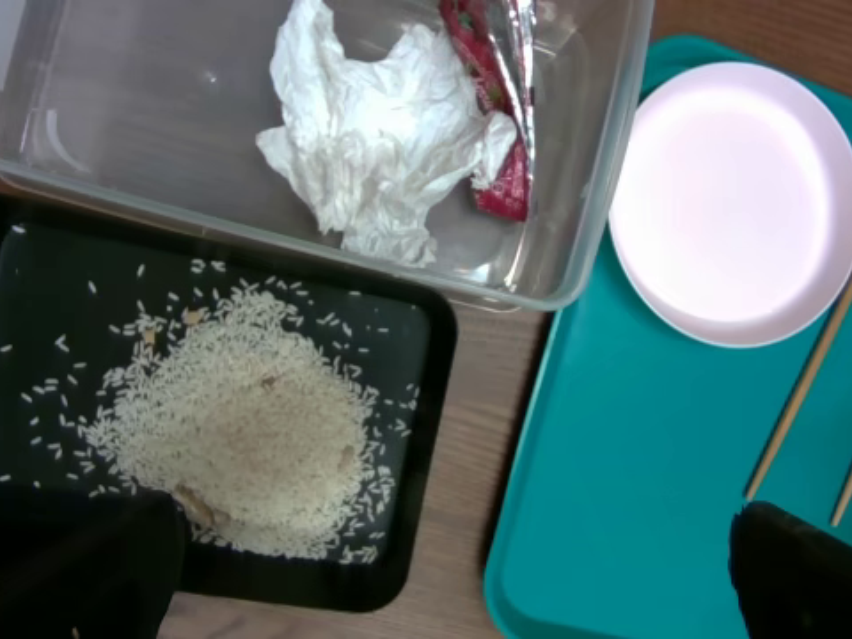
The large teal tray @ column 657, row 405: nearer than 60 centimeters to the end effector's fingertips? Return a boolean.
true
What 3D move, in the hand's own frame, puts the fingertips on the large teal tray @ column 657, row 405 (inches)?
Measured from the fingertips in the gripper's frame, the large teal tray @ column 657, row 405 lies 5.3 inches to the right, 5.9 inches down and 10.1 inches forward.
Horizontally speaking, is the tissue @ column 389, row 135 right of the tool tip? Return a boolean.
false
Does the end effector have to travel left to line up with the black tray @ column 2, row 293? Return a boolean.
true
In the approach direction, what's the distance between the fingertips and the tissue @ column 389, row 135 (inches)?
The forward distance from the fingertips along the tool axis to the tissue @ column 389, row 135 is 10.7 inches.
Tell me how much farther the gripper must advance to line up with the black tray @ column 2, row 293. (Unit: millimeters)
For the fingertips to be even with the black tray @ column 2, row 293, the arm must advance 223 millimeters.
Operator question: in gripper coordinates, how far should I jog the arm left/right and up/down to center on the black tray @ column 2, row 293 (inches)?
To line the gripper up with the black tray @ column 2, row 293 in its own frame, it should move 10.1 inches to the left and 2.2 inches down.
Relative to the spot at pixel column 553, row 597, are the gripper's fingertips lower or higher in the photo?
The gripper's fingertips are higher in the photo.
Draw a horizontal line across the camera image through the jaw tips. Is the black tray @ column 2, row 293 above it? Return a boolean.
True.
